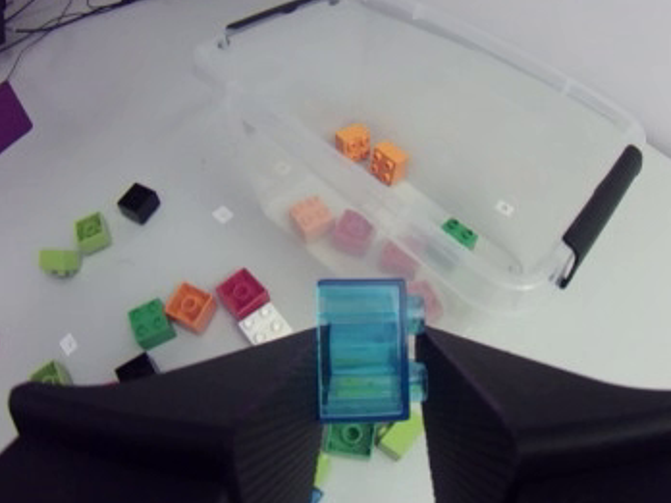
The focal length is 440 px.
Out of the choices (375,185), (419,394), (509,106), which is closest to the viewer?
(419,394)

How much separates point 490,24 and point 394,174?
34.2 cm

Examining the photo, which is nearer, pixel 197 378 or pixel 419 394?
pixel 197 378

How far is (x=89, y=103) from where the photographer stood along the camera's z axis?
0.545 metres

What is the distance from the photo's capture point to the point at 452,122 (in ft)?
1.196

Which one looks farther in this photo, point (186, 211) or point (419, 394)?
point (186, 211)

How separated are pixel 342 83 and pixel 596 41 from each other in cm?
36.8

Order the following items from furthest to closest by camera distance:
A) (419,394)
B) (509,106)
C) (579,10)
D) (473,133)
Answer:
(579,10) → (473,133) → (509,106) → (419,394)

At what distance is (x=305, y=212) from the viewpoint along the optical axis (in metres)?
0.335

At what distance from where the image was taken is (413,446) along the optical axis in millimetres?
297

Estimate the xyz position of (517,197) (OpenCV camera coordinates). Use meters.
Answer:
(0.158, -0.046, 0.357)

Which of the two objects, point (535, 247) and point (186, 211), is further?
point (186, 211)

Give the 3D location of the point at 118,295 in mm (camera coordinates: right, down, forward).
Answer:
(-201, 43, 371)

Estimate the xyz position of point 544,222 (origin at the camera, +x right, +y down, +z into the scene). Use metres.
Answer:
(0.180, -0.023, 0.349)

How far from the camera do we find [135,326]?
1.086 feet

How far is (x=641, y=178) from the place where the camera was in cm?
44.9

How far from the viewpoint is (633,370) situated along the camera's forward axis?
12.41 inches

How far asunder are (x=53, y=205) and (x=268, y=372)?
1.617ft

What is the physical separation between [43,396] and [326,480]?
28.3cm

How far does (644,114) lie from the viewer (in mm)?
476

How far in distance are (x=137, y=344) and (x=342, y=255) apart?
19.2cm

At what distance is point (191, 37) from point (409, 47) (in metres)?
0.454

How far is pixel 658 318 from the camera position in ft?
1.119
